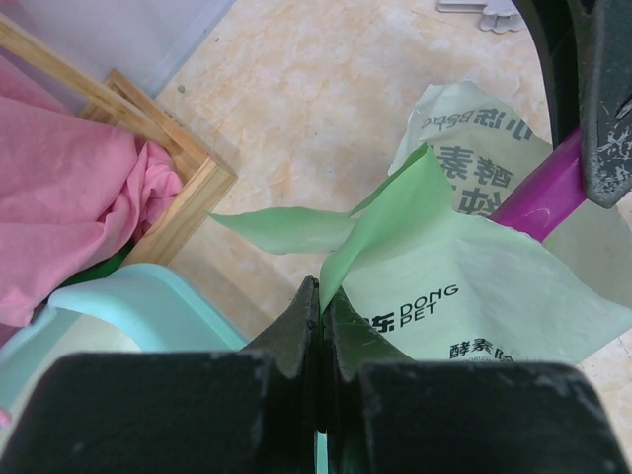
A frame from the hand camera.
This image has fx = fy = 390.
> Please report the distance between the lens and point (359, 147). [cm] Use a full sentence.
Point (359, 147) appears at a camera distance of 45.8 centimetres.
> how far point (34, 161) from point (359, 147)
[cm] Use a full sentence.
The Euclidean distance from point (34, 161) to point (359, 147) measures 35.0 centimetres.
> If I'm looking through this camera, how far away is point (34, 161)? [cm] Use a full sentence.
The distance from the camera to point (34, 161) is 39.4 centimetres.
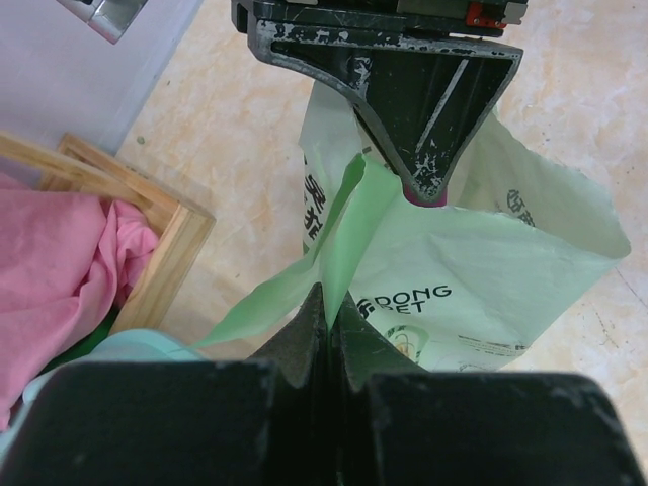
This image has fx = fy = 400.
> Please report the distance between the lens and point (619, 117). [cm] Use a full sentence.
Point (619, 117) appears at a camera distance of 36.5 centimetres.
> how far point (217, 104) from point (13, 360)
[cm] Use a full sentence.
The Euclidean distance from point (217, 104) to point (13, 360) measures 35.4 centimetres.
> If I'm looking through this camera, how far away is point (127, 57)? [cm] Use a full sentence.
The distance from the camera to point (127, 57) is 53.2 centimetres.
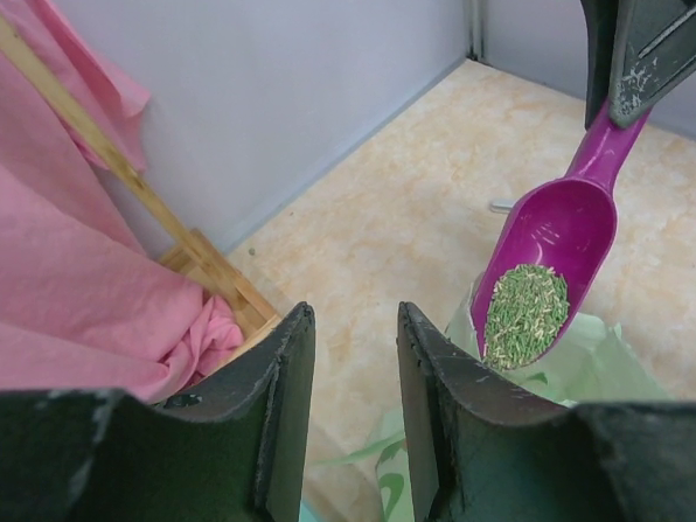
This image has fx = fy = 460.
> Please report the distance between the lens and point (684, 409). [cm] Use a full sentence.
Point (684, 409) appears at a camera distance of 3.4 centimetres.
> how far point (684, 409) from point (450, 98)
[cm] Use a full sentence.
The Euclidean distance from point (684, 409) to point (450, 98) measures 82.7 centimetres.
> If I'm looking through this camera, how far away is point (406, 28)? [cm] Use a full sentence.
The distance from the camera to point (406, 28) is 74.8 centimetres.
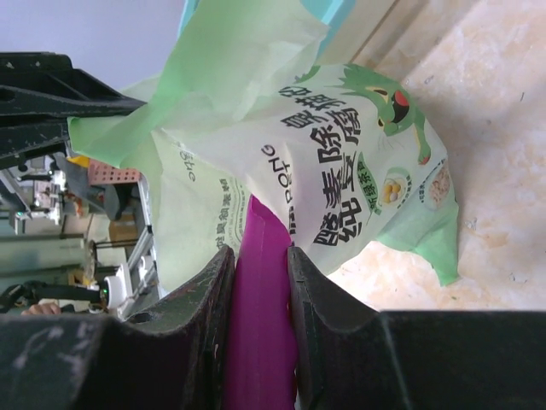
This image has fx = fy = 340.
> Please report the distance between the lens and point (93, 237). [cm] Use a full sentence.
Point (93, 237) appears at a camera distance of 479.4 centimetres.
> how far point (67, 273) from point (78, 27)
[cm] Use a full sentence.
The Euclidean distance from point (67, 273) to point (78, 27) measures 559.5 centimetres.
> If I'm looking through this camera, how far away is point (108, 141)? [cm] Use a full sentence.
The distance from the camera to point (108, 141) is 20.1 centimetres.
